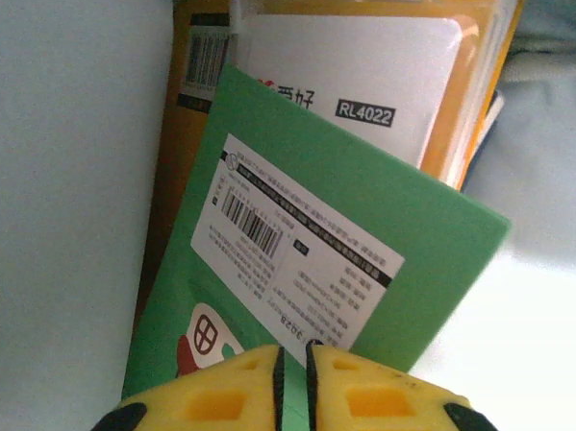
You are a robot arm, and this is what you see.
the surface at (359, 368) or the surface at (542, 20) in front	The surface at (359, 368)
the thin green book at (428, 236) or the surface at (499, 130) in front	The thin green book at (428, 236)
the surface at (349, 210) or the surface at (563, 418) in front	The surface at (349, 210)
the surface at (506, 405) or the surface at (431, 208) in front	The surface at (431, 208)
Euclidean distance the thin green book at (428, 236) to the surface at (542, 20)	107 mm
